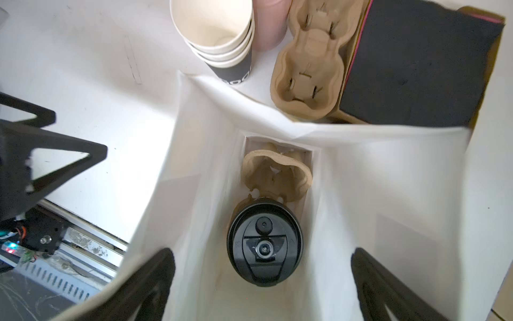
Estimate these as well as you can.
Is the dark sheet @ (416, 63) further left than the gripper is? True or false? false
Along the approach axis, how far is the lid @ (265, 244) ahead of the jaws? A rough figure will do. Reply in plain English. Around 2 inches forward.
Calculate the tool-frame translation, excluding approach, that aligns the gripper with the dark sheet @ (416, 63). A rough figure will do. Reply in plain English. It's 10 inches right and 3 inches up.
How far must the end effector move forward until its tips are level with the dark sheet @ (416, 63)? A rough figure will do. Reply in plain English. 10 inches more.
